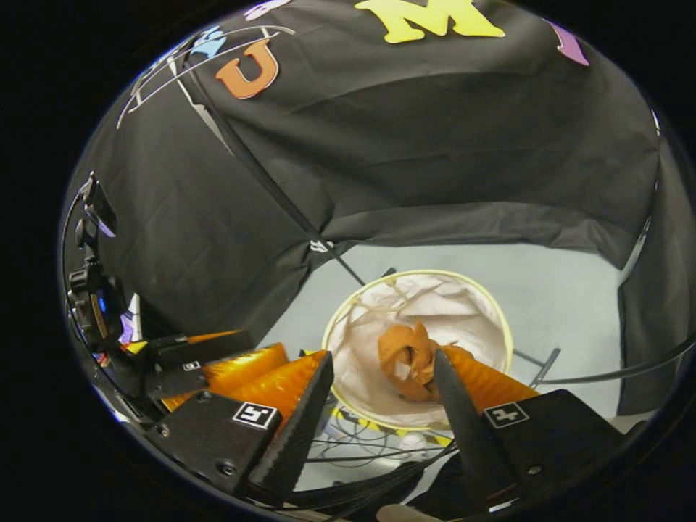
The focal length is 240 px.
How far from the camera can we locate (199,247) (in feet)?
3.352

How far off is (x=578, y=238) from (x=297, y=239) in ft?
5.444

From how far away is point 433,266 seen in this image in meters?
1.152

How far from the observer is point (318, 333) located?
1.201 m

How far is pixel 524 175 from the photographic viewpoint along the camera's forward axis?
66.2cm

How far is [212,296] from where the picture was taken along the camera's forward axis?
3.632ft

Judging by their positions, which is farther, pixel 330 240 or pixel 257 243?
pixel 330 240

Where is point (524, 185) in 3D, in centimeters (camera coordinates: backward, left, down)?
(-70.6, -70.7, -36.7)

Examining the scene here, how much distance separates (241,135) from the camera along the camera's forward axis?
901 mm

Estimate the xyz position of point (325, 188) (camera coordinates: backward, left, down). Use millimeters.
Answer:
(-1159, 124, -428)

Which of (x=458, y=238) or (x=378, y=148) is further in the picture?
(x=458, y=238)

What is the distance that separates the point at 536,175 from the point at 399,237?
84.6 cm

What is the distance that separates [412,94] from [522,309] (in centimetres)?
102.6

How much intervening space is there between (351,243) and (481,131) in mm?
1116

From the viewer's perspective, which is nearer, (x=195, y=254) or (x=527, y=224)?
(x=527, y=224)

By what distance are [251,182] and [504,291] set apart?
4.760 feet

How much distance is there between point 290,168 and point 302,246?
23.92 inches

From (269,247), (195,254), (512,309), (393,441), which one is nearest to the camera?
(393,441)

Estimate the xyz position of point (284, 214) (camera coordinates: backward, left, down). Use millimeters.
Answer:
(-1437, 414, -338)

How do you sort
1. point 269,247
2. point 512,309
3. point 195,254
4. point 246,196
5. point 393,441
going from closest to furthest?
point 393,441, point 512,309, point 195,254, point 246,196, point 269,247

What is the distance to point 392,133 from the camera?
73.5 centimetres

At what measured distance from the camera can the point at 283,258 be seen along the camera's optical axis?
1.463m

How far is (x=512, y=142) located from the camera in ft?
1.838
